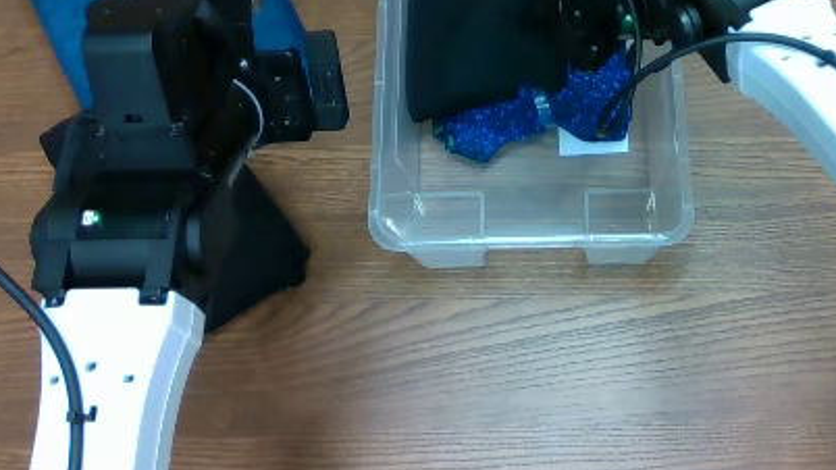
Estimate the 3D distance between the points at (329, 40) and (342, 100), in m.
0.042
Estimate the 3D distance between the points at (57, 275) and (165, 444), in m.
0.095
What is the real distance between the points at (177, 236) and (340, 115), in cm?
20.7
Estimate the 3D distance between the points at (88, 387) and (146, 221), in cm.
8.1
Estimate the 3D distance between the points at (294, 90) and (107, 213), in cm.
17.8
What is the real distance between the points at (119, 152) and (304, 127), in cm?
14.7
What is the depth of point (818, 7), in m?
0.569
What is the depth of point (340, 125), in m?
0.652
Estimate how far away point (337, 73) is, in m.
0.632
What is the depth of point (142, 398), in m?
0.430
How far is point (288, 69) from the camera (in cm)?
60.8
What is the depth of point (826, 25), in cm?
56.0
